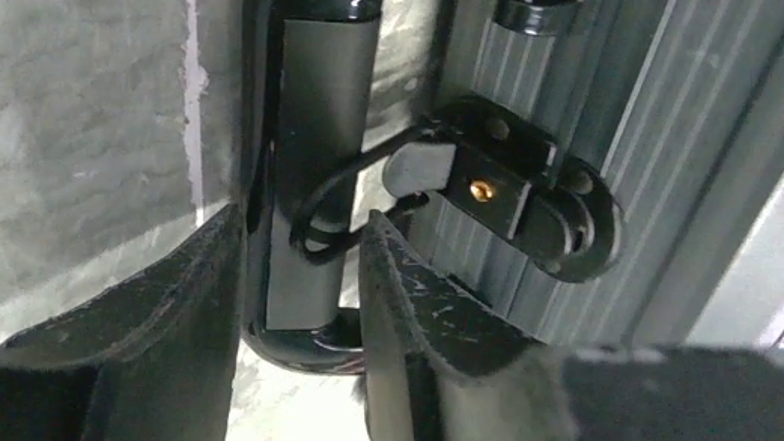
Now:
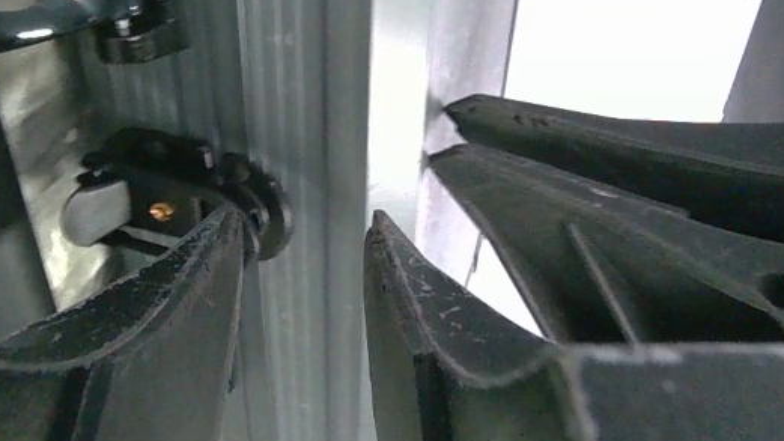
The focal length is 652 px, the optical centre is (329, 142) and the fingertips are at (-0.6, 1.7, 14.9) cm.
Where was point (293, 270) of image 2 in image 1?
[592, 306]
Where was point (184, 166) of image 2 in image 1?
[518, 154]
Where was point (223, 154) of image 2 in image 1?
[569, 157]
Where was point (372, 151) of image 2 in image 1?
[766, 215]
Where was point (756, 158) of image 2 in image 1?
out of view
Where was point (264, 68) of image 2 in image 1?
[664, 82]
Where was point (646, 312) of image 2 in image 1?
out of view
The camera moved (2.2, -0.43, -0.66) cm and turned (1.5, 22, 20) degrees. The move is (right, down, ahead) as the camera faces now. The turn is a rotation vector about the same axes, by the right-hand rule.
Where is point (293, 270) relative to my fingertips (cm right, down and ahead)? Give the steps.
Same point in image 1: (592, 306)
Lens distortion: small
Without the rotation = (592, 306) rotated by (-1.5, -22, -20) degrees = (373, 259)
Shift in x = 373 - 293 = 80 px
Pixels from centre = 373 - 329 = 44 px
Depth = (focal length × move right - pixels from centre × move ahead) / shift = (652 × 2.2 - 44 × (-0.66)) / 80 = (1434.4 - (-29.04)) / 80 = 1463.44 / 80 = 18.3 cm
Right of the camera = (x - centre x) × depth / focal length = (293 - 329) × 18.3 / 652 = -1.0 cm
Down from the camera = (y - centre y) × depth / focal length = (270 - 142) × 18.3 / 652 = 3.6 cm
From the fingertips = (right, down, depth) - fingertips = (-1.0, 3.6, 18.3) - (-0.6, 1.7, 14.9) = (-0.4, 1.9, 3.4) cm
Would closing now pinch that exact spot? no
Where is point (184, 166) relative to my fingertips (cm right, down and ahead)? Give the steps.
Same point in image 1: (518, 154)
Lens distortion: small
Without the rotation = (518, 154) rotated by (-1.5, -22, -20) degrees = (263, 150)
Shift in x = 263 - 184 = 79 px
Pixels from centre = 263 - 329 = -66 px
Depth = (focal length × move right - pixels from centre × move ahead) / shift = (652 × 2.2 - (-66) × (-0.66)) / 79 = (1434.4 - 43.56) / 79 = 1390.84 / 79 = 17.6 cm
Right of the camera = (x - centre x) × depth / focal length = (184 - 329) × 17.6 / 652 = -3.9 cm
Down from the camera = (y - centre y) × depth / focal length = (166 - 142) × 17.6 / 652 = 0.6 cm
From the fingertips = (right, down, depth) - fingertips = (-3.9, 0.6, 17.6) - (-0.6, 1.7, 14.9) = (-3.3, -1.1, 2.7) cm
Would closing now pinch that exact spot? no
